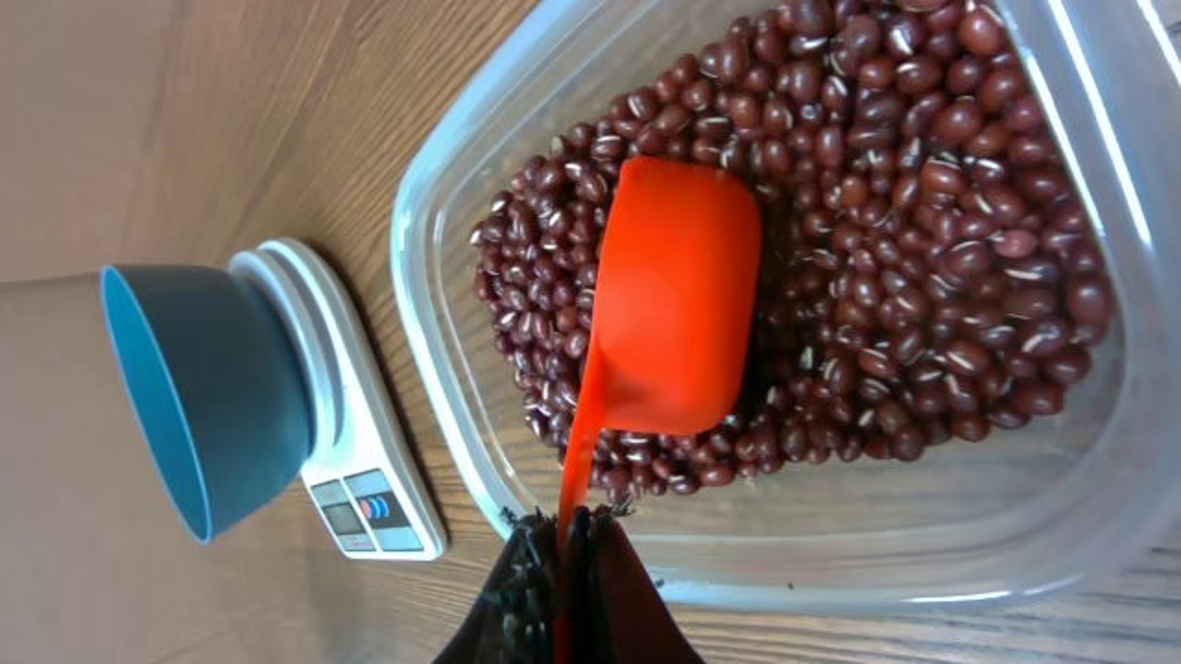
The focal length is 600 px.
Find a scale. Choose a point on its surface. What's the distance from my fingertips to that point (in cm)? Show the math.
Where the fingertips would meet: at (584, 549), depth ~ 9.5 cm
Scale: at (362, 480), depth ~ 36.6 cm
Ahead = object depth - fingertip depth = 36.6 - 9.5 = 27.1 cm
Right of the fingertips ~ -13.6 cm
Down from the fingertips ~ 5.8 cm
Straight-line distance = sqrt(ahead**2 + right**2 + down**2) = sqrt(27.1**2 + (-13.6)**2 + 5.8**2) = 30.9 cm
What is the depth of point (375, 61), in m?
0.283
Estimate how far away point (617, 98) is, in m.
0.131
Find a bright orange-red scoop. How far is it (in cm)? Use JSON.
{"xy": [678, 264], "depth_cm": 11.0}
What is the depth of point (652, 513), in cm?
22.6
